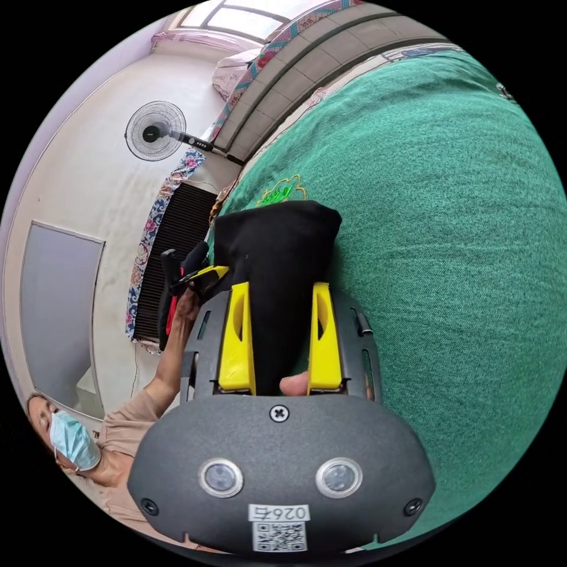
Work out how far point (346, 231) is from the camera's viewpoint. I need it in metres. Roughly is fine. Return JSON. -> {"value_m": 0.15}
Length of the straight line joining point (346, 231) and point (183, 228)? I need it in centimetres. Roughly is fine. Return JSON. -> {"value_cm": 140}
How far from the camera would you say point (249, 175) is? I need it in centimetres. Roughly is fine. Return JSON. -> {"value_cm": 53}
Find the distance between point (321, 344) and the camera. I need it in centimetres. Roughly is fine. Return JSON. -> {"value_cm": 9}
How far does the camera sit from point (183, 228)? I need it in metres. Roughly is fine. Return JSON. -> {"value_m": 1.15}
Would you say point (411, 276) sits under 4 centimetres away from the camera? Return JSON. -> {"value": false}
